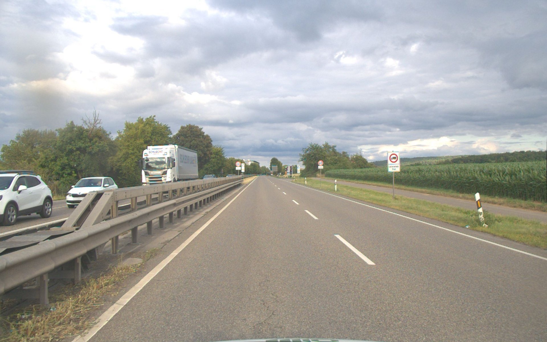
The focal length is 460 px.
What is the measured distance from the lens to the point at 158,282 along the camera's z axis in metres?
6.47

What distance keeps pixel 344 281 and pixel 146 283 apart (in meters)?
2.77

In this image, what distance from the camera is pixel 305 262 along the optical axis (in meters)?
8.02

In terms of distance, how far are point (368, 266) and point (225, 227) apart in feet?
19.9

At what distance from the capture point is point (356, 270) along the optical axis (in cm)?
727

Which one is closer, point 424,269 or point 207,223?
point 424,269

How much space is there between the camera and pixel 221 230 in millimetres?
12027

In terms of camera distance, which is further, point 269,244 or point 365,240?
point 365,240

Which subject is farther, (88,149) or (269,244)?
(88,149)

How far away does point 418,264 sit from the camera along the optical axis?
25.8ft

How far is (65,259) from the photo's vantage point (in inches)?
212

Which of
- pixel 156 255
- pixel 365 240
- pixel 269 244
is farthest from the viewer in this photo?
pixel 365 240

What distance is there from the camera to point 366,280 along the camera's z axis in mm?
6660

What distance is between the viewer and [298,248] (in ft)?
30.8

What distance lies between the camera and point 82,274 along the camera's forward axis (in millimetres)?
6222

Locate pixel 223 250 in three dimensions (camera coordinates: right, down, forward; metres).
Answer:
(-1.06, 1.53, 8.95)

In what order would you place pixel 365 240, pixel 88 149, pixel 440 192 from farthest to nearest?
pixel 88 149, pixel 440 192, pixel 365 240

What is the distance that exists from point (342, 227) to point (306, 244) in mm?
3560

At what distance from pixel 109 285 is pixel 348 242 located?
18.5 ft

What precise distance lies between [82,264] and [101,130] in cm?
4955

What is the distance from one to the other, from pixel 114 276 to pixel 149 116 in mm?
71223

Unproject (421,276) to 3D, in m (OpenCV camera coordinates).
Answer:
(2.16, 1.55, 6.90)

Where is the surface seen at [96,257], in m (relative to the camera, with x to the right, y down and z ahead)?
(-2.77, 1.30, 7.03)
